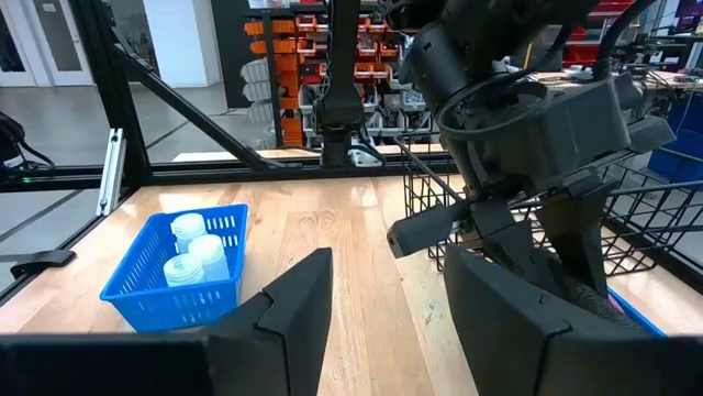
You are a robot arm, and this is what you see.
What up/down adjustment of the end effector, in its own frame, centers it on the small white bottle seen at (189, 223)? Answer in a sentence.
The up/down move of the end effector in its own frame that lines it up with the small white bottle seen at (189, 223) is 0.106 m down.
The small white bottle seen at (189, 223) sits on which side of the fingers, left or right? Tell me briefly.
Left, as far as I can tell.
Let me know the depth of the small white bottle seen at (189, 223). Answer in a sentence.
The camera is 0.388 m from the small white bottle seen at (189, 223).
